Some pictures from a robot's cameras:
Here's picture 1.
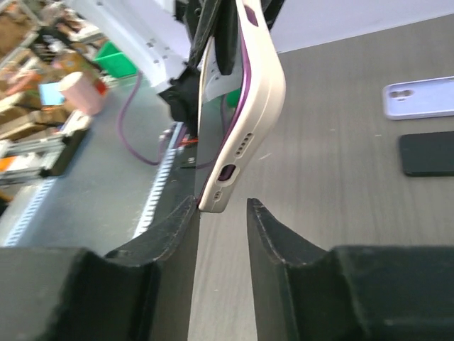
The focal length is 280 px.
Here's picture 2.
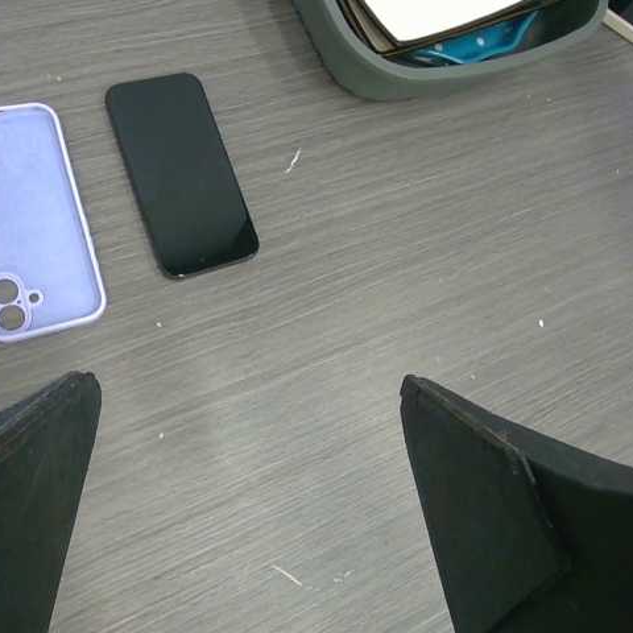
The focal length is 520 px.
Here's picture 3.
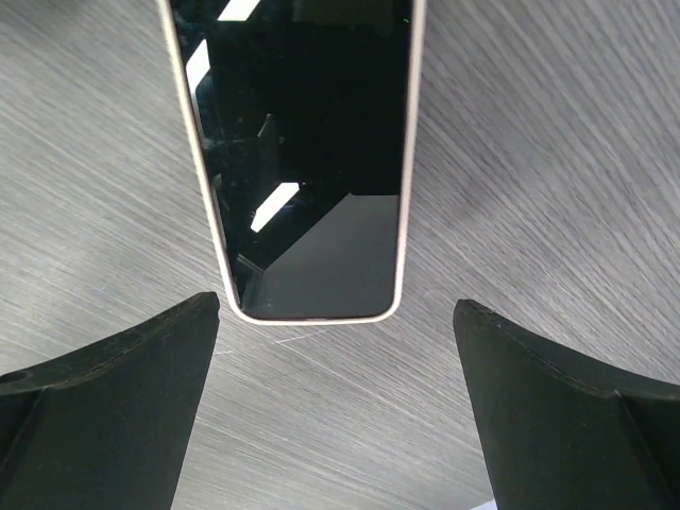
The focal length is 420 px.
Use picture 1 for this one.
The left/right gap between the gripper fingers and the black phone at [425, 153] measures 28 cm to the right.
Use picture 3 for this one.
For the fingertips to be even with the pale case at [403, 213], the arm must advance 3 cm.
